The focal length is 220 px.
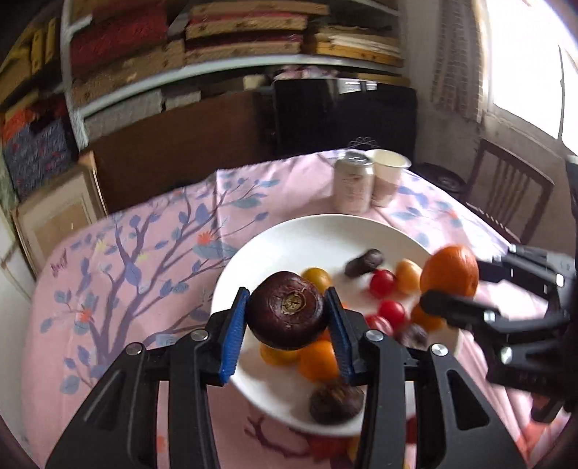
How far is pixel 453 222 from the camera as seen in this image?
310mm

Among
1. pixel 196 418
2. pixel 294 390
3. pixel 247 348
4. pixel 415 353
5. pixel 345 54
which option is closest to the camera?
pixel 196 418

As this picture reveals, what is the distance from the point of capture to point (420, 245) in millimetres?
247

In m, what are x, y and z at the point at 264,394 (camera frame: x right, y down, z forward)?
(-0.019, 0.124, 0.141)

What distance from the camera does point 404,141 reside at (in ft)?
3.981

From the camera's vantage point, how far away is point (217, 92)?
91.3cm

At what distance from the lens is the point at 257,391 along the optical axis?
0.141 metres

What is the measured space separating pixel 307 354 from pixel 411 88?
1.516 metres

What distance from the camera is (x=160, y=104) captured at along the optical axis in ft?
2.480

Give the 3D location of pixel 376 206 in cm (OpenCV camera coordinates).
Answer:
(15.2, -4.8, 36.7)

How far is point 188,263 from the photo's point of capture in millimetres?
289

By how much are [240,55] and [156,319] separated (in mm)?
1038

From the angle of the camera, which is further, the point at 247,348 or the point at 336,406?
the point at 247,348

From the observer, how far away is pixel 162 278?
0.879ft

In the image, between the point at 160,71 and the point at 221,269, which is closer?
the point at 221,269

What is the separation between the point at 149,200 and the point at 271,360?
39.32 inches

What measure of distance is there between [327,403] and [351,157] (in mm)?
317

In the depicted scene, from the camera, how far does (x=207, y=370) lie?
6.3 centimetres

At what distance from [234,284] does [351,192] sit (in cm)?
21.4

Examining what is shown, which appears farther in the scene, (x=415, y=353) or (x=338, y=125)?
(x=338, y=125)

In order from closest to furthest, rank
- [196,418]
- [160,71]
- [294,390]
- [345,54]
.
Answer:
[196,418]
[294,390]
[160,71]
[345,54]

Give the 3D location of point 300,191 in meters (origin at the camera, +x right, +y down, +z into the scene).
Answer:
(0.022, -0.079, 0.409)

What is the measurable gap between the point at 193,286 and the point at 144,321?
80 mm
